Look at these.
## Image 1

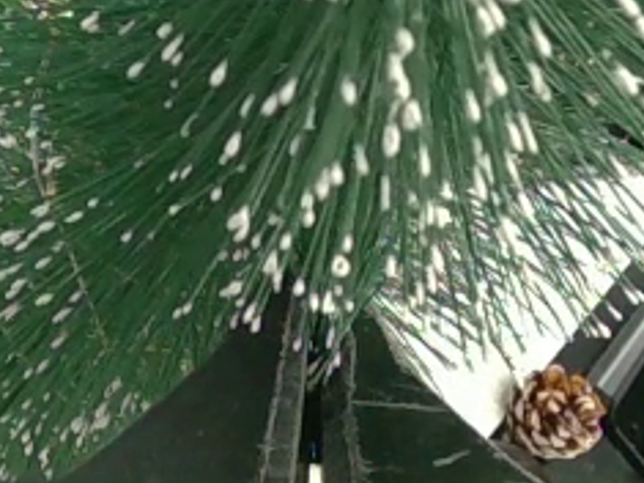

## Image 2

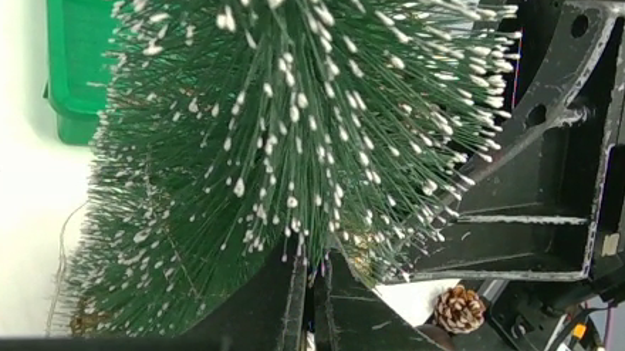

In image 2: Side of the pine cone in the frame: right.
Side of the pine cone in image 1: right.
